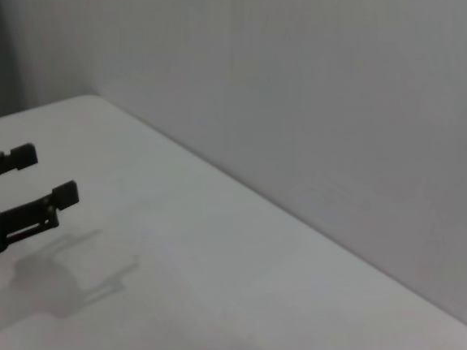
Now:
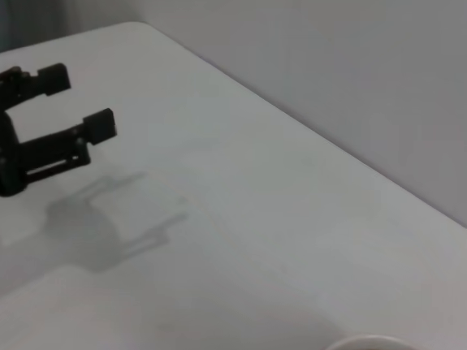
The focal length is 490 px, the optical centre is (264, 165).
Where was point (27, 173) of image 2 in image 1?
[7, 236]
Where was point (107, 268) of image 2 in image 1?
[70, 313]
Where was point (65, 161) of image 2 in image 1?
[38, 224]
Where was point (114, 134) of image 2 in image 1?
[77, 200]
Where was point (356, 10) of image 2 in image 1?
[274, 92]
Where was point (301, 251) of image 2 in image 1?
[237, 289]
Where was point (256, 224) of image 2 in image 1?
[199, 269]
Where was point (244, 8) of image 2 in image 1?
[186, 86]
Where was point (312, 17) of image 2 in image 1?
[241, 95]
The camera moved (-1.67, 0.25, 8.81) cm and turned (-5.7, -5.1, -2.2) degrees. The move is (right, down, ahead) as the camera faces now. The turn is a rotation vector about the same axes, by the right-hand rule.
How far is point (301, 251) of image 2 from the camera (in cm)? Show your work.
In image 1: (237, 289)
Lens distortion: small
Corrected for the turn = (237, 289) rotated by (5.7, 5.1, 2.2) degrees = (277, 238)
Shift in x = 277 - 301 = -24 px
Pixels from centre = 277 - 264 = 13 px
Depth = (focal length * move right - pixels from centre * move ahead) / shift = (490 * (-1.67) - 13 * 8.81) / (-24) = (-818.3 - 114.53) / (-24) = -932.83 / (-24) = 38.9 cm
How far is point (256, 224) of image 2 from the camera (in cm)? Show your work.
In image 1: (199, 269)
Lens distortion: small
Corrected for the turn = (199, 269) rotated by (5.7, 5.1, 2.2) degrees = (241, 217)
Shift in x = 241 - 256 = -15 px
Pixels from centre = 241 - 264 = -23 px
Depth = (focal length * move right - pixels from centre * move ahead) / shift = (490 * (-1.67) - (-23) * 8.81) / (-15) = (-818.3 - (-202.63)) / (-15) = -615.67 / (-15) = 41.0 cm
